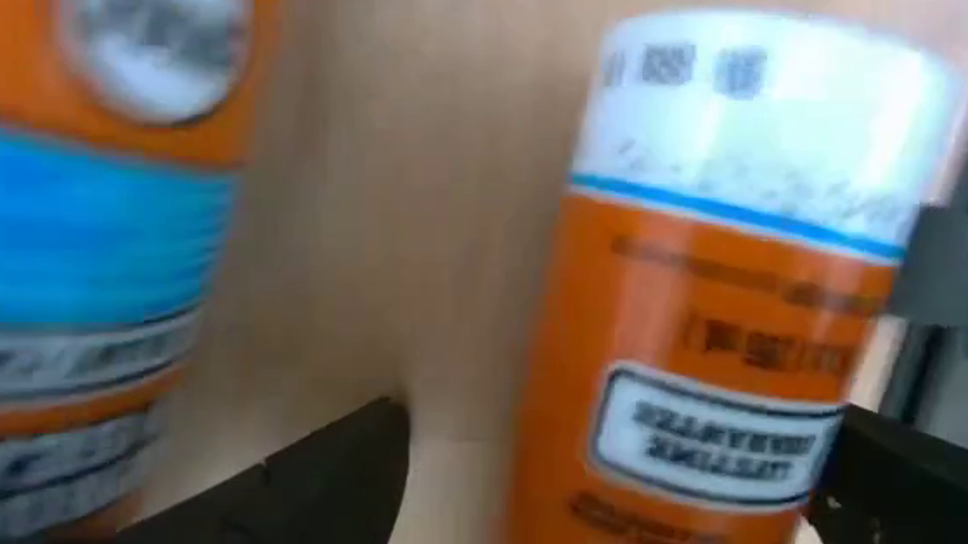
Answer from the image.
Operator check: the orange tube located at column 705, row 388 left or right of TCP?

right

